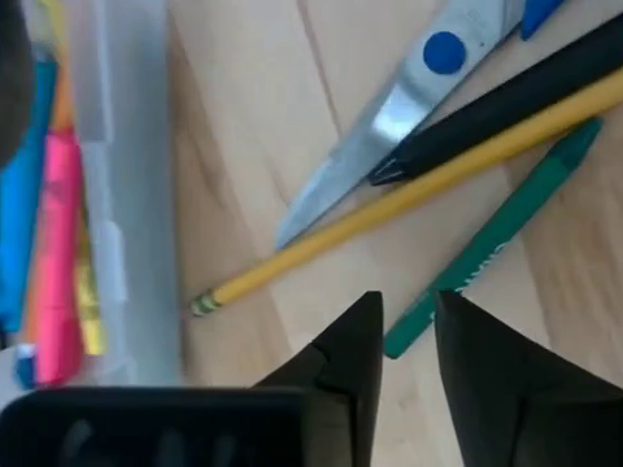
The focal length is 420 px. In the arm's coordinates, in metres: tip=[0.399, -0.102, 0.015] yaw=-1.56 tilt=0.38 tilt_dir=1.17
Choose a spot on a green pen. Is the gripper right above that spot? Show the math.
Green pen: pixel (500, 234)
Spot straight below the gripper: (430, 286)
Gap right in the picture ≈ 0.019 m
Gap up in the picture ≈ 0.019 m
Picture right, in the arm's axes = (cos(yaw), sin(yaw)) = (cos(-1.56), sin(-1.56)) = (0.011, -1.000)
Picture up, in the arm's axes = (-sin(yaw), cos(yaw)) = (1.000, 0.011)
Move = gap right * picture right + gap up * picture up = 0.019 * (0.011, -1.000) + 0.019 * (1.000, 0.011) = (0.019, -0.019) m
Target = tip + move = (0.399, -0.102) + (0.019, -0.019) = (0.418, -0.121) m
Length of the move = sqrt(0.019^2 + (-0.019)^2) = 0.027 m
Lined up (within 0.02 m)? 0.027 >= 0.02, so no
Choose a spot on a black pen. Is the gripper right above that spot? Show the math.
Black pen: pixel (552, 91)
Spot straight below the gripper: (430, 286)
Gap right in the picture ≈ 0.031 m
Gap up in the picture ≈ 0.055 m
Picture right, in the arm's axes = (cos(yaw), sin(yaw)) = (cos(-1.56), sin(-1.56)) = (0.011, -1.000)
Picture up, in the arm's axes = (-sin(yaw), cos(yaw)) = (1.000, 0.011)
Move = gap right * picture right + gap up * picture up = 0.031 * (0.011, -1.000) + 0.055 * (1.000, 0.011) = (0.055, -0.030) m
Target = tip + move = (0.399, -0.102) + (0.055, -0.030) = (0.454, -0.132) m
Length of the move = sqrt(0.055^2 + (-0.030)^2) = 0.063 m
Lined up (within 0.02 m)? 0.063 >= 0.02, so no
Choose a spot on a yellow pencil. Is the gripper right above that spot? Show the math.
Yellow pencil: pixel (474, 156)
Spot straight below the gripper: (430, 286)
Gap right in the picture ≈ 0.012 m
Gap up in the picture ≈ 0.040 m
Picture right, in the arm's axes = (cos(yaw), sin(yaw)) = (cos(-1.56), sin(-1.56)) = (0.011, -1.000)
Picture up, in the arm's axes = (-sin(yaw), cos(yaw)) = (1.000, 0.011)
Move = gap right * picture right + gap up * picture up = 0.012 * (0.011, -1.000) + 0.040 * (1.000, 0.011) = (0.040, -0.012) m
Target = tip + move = (0.399, -0.102) + (0.040, -0.012) = (0.439, -0.114) m
Length of the move = sqrt(0.040^2 + (-0.012)^2) = 0.042 m
Lined up (within 0.02 m)? 0.042 >= 0.02, so no
